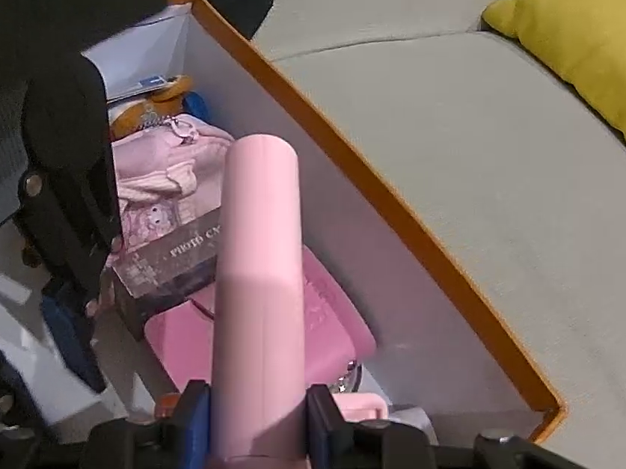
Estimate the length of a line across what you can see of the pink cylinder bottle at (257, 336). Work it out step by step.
True span ≈ 2.2 cm
Opposite edges: (213, 336), (304, 337)
Span in pixels = √((304 - 213)² + (337 - 336)²) = 91 px
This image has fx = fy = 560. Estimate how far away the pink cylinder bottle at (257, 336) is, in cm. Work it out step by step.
Depth = focal length × true span / span in pixels = 560 × 2.2 / 91 = 13.5 cm
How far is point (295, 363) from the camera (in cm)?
13.0
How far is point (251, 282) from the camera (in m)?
0.137
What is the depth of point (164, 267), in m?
0.232
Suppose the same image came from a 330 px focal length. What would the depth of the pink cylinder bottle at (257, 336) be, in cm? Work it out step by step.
Depth = focal length × true span / span in pixels = 330 × 2.2 / 91 = 8.0 cm
